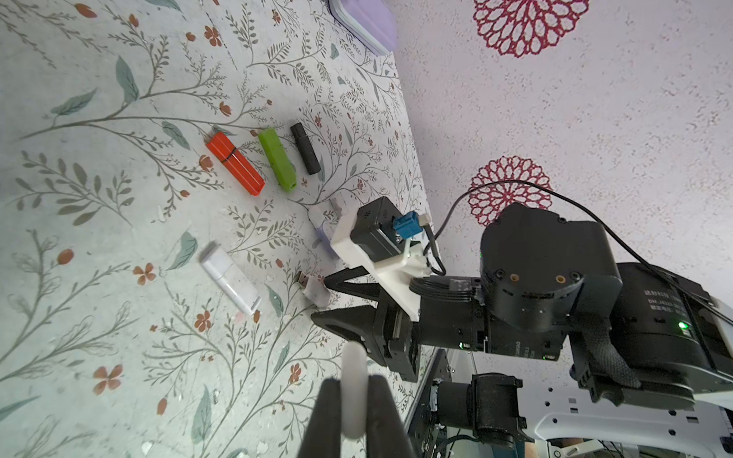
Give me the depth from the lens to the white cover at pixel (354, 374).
8.8cm
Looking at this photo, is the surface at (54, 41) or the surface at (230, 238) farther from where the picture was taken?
the surface at (230, 238)
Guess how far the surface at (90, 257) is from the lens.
15.9cm
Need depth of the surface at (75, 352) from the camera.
14.9cm
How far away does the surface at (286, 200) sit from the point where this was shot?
28.7cm
